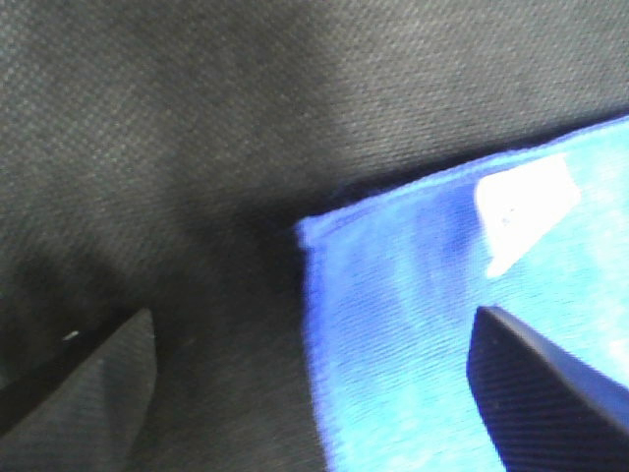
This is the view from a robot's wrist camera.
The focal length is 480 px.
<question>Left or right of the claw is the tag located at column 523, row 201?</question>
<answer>right</answer>
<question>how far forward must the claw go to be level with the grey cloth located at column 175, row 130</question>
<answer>around 1.2 cm</answer>
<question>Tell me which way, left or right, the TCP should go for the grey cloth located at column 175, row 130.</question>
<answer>left</answer>
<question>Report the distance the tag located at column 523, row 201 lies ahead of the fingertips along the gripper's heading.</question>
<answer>around 2.4 cm</answer>
